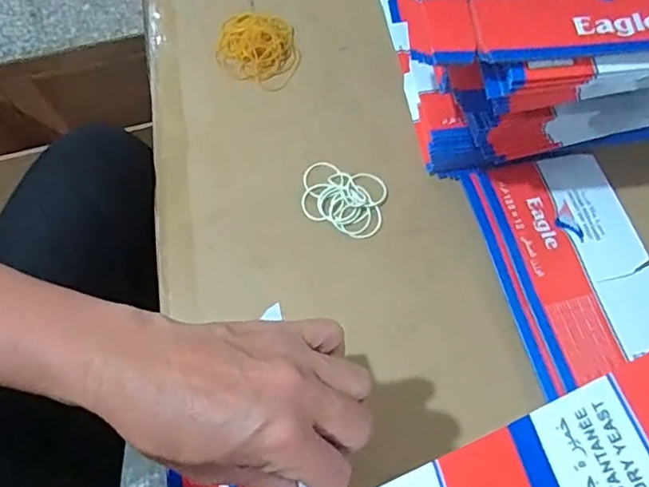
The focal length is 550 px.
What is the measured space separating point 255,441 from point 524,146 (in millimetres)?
322

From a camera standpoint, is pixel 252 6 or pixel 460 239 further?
pixel 252 6

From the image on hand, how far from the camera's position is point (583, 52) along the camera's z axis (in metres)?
0.34

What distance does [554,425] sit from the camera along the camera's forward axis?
217 millimetres

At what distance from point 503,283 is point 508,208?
66 mm

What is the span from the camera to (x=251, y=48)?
0.54m

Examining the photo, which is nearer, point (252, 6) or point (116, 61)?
point (252, 6)

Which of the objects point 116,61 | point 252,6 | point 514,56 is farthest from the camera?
point 116,61

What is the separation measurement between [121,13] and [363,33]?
57.54 inches

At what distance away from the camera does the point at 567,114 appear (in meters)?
0.43

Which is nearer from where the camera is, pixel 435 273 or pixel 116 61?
pixel 435 273

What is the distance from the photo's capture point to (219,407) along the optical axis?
0.778ft

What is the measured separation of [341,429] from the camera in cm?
25.9

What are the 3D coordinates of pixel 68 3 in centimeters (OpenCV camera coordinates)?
(-81.9, -76.6, 177.3)

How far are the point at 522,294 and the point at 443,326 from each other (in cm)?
6.4

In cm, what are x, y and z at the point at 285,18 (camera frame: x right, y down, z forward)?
(-4.0, -23.1, 56.9)

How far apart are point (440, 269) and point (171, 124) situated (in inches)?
11.03

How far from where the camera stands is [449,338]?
0.42m

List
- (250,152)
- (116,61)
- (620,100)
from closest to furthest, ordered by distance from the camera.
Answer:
1. (620,100)
2. (250,152)
3. (116,61)

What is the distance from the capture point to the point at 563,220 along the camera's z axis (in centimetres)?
44.9

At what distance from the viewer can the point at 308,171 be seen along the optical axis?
1.602ft

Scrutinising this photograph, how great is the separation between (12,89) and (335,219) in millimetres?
888

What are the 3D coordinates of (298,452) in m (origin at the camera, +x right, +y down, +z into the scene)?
(-0.011, 0.089, 0.237)
